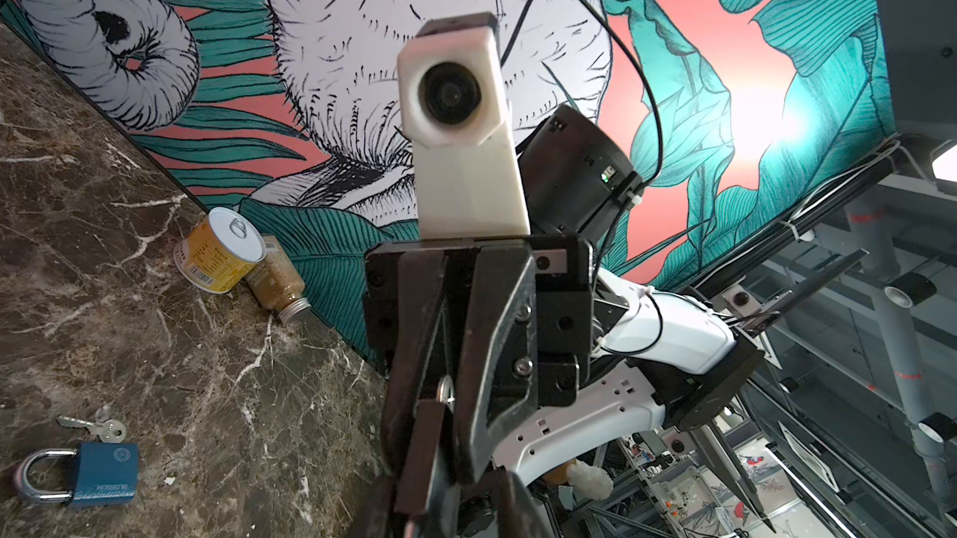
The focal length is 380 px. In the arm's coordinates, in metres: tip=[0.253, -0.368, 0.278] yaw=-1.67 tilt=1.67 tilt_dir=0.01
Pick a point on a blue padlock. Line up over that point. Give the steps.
Blue padlock: at (106, 462)
Where the gripper would land: (439, 495)
Error right in the image ≈ -0.061 m
Error up in the image ≈ 0.141 m
Image right, in the arm's axes = (cos(yaw), sin(yaw)) = (cos(-1.67), sin(-1.67)) = (-0.099, -0.995)
Image up, in the arm's axes = (-sin(yaw), cos(yaw)) = (0.995, -0.099)
Move = error right × image right + error up × image up = -0.061 × (-0.099, -0.995) + 0.141 × (0.995, -0.099) = (0.146, 0.047) m
Target = tip + move = (0.253, -0.368) + (0.146, 0.047) = (0.399, -0.321) m
Distance to move = √(0.146² + 0.047²) = 0.153 m
Lined up already (within 0.02 m)? 0.153 ≥ 0.02, so no
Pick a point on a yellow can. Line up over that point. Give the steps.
Yellow can: at (220, 250)
Where the gripper would land: (439, 495)
Error right in the image ≈ -0.134 m
Error up in the image ≈ 0.343 m
Image right, in the arm's axes = (cos(yaw), sin(yaw)) = (cos(-1.67), sin(-1.67)) = (-0.099, -0.995)
Image up, in the arm's axes = (-sin(yaw), cos(yaw)) = (0.995, -0.099)
Move = error right × image right + error up × image up = -0.134 × (-0.099, -0.995) + 0.343 × (0.995, -0.099) = (0.355, 0.099) m
Target = tip + move = (0.253, -0.368) + (0.355, 0.099) = (0.608, -0.269) m
Distance to move = √(0.355² + 0.099²) = 0.369 m
Lined up already (within 0.02 m)? 0.369 ≥ 0.02, so no
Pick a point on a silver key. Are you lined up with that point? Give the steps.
Silver key: at (109, 429)
Where the gripper would land: (439, 495)
Error right in the image ≈ -0.076 m
Error up in the image ≈ 0.168 m
Image right, in the arm's axes = (cos(yaw), sin(yaw)) = (cos(-1.67), sin(-1.67)) = (-0.099, -0.995)
Image up, in the arm's axes = (-sin(yaw), cos(yaw)) = (0.995, -0.099)
Move = error right × image right + error up × image up = -0.076 × (-0.099, -0.995) + 0.168 × (0.995, -0.099) = (0.175, 0.059) m
Target = tip + move = (0.253, -0.368) + (0.175, 0.059) = (0.428, -0.309) m
Distance to move = √(0.175² + 0.059²) = 0.185 m
Lined up (within 0.02 m)? 0.185 ≥ 0.02, so no
